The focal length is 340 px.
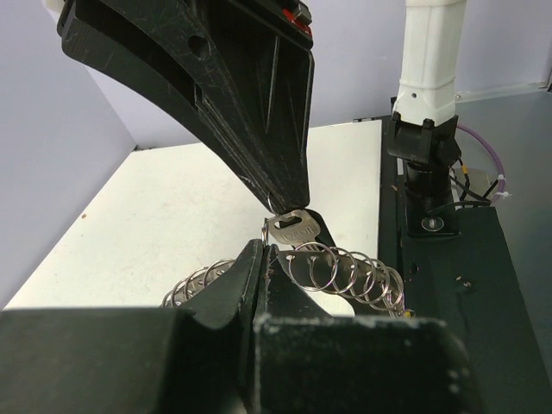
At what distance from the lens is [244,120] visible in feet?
0.479

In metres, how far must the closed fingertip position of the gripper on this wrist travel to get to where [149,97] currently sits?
0.087

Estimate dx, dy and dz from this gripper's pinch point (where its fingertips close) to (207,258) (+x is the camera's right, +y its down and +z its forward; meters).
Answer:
(-0.112, 0.066, 0.445)

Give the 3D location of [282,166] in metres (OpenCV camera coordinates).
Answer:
(0.004, -0.021, 0.157)

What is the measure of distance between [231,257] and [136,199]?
0.351 meters

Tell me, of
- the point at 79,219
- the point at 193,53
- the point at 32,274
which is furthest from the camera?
the point at 79,219

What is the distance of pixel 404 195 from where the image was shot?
565 mm

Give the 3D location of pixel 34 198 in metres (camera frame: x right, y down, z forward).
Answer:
(-0.522, -0.026, 0.732)

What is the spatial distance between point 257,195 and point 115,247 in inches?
24.32

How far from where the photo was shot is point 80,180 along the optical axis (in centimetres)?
84.2

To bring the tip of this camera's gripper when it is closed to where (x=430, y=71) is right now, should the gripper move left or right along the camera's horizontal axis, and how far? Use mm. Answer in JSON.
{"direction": "right", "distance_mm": 188}

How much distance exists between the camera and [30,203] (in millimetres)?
723

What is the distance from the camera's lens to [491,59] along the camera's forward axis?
0.656 m

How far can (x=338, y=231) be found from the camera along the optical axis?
0.552 metres

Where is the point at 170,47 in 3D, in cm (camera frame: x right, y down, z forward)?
(-4.2, -6.6, 13.5)

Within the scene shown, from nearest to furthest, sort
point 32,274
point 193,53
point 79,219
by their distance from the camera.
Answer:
point 193,53 < point 32,274 < point 79,219

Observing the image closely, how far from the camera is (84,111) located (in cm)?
86.3

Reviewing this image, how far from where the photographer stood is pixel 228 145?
15.7 centimetres

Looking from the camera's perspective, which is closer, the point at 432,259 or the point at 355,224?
the point at 432,259

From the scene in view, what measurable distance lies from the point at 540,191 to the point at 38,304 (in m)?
0.877

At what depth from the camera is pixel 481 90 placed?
2.277 feet

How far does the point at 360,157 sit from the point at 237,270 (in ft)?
1.990

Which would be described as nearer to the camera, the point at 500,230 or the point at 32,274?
the point at 500,230

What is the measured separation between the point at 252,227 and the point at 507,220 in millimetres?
397

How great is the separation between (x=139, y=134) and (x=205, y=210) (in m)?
0.474

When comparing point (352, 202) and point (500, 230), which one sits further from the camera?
point (352, 202)

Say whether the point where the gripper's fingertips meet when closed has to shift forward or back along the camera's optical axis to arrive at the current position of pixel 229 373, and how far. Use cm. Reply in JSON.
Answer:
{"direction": "back", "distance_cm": 9.4}
